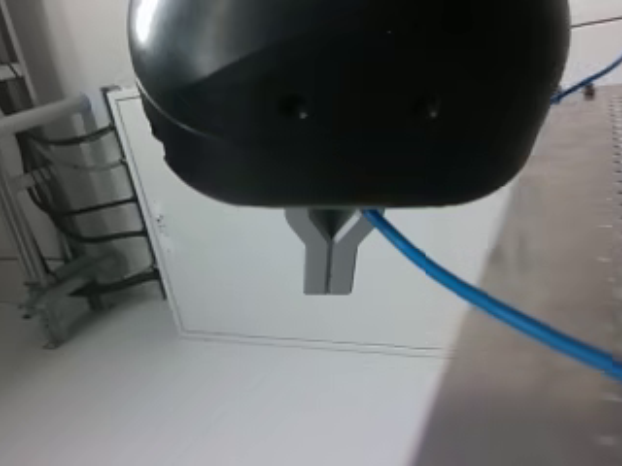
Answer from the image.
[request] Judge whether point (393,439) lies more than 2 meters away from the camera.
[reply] Nope
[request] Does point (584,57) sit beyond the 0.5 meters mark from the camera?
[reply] Yep
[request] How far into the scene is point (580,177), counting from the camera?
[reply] 0.37 meters
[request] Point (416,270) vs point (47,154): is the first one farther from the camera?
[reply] Nope
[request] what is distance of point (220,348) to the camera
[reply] 1.58 meters
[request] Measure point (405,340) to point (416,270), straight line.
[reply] 0.19 meters
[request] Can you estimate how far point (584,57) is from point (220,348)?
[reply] 1.08 meters
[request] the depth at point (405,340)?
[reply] 1.39 meters
